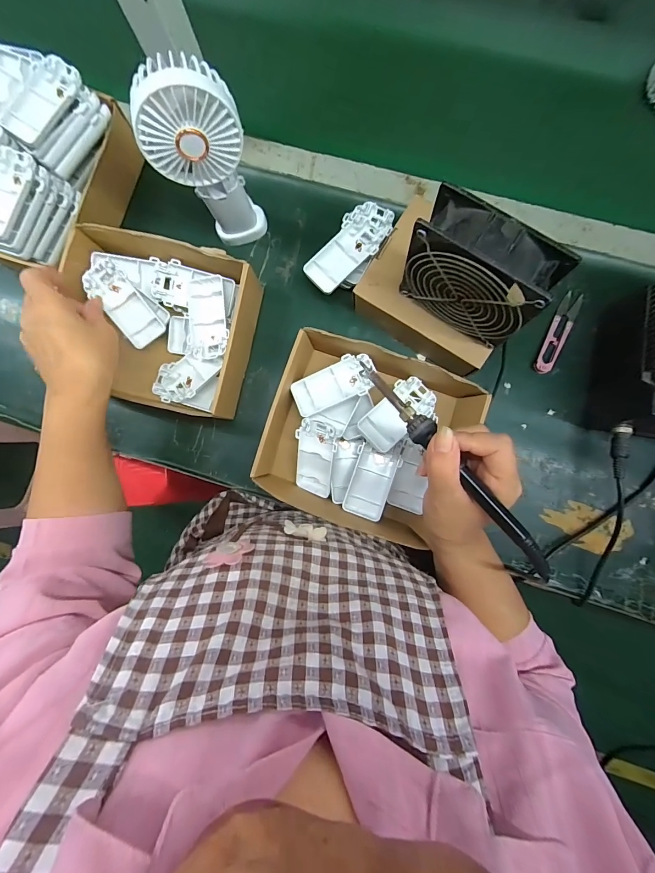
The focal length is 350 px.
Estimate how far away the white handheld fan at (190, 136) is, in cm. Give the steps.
Edges: (171, 51), (222, 241)
Physical size ≈ 20.0 cm
Size in the image = √((222 - 171)² + (241 - 51)²) = 197 px
Depth = focal length × physical size / size in the image = 350 × 20.0 / 197 = 35.5 cm
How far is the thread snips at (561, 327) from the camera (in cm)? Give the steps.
Edges: (575, 291), (539, 374)
Physical size ≈ 10.7 cm
Size in the image = √((575 - 539)² + (374 - 291)²) = 90 px
Depth = focal length × physical size / size in the image = 350 × 10.7 / 90 = 41.6 cm
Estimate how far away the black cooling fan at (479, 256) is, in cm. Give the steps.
Edges: (413, 226), (549, 303)
Physical size ≈ 14.0 cm
Size in the image = √((549 - 413)² + (303 - 226)²) = 156 px
Depth = focal length × physical size / size in the image = 350 × 14.0 / 156 = 31.4 cm
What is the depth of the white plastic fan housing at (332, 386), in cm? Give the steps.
Edges: (293, 400), (373, 366)
Physical size ≈ 9.7 cm
Size in the image = √((373 - 293)² + (400 - 366)²) = 87 px
Depth = focal length × physical size / size in the image = 350 × 9.7 / 87 = 39.0 cm
